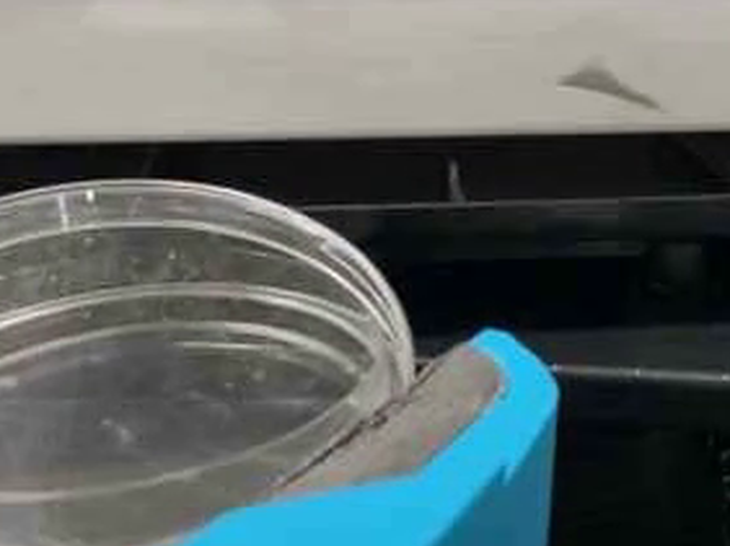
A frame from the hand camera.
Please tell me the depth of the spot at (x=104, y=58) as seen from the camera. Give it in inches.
9.3
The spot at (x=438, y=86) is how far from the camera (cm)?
24.2
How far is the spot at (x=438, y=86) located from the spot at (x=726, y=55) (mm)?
62
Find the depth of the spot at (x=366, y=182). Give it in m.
0.256
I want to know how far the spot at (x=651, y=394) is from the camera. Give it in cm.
23.4
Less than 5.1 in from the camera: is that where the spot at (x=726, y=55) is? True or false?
False
